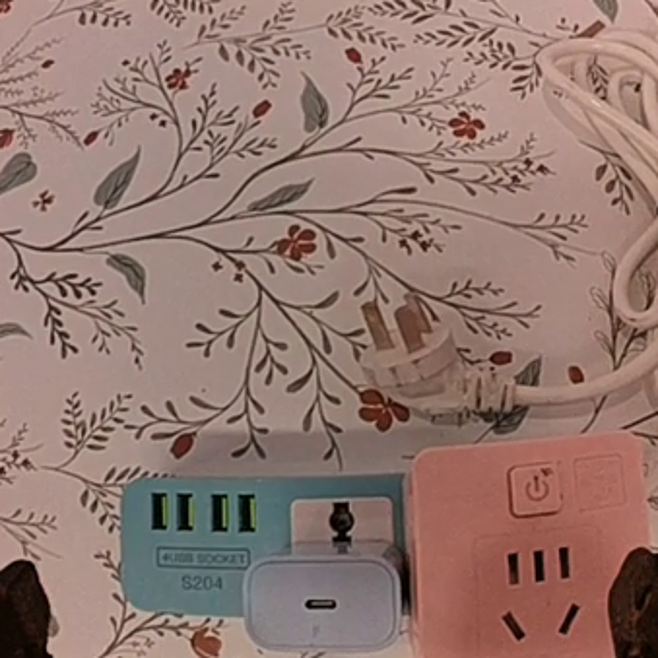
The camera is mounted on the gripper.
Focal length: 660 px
Q: Is it untrue that the pink socket block near <523, 526> is not right of the teal power strip?
A: yes
Q: To stack the teal power strip on top of the pink socket block near <523, 526>, which way across the picture must the teal power strip be moved, right or left?
A: right
Q: If a point cloud filter discards everything nearer than a cutoff distance, which of the teal power strip or the pink socket block near <523, 526> could survive while the other is cut?
A: the teal power strip
Q: Suppose the lens is sharp at the distance of the teal power strip. Is the pink socket block near <523, 526> blurry from being behind the focus or in front of the focus?
A: in front of the focus
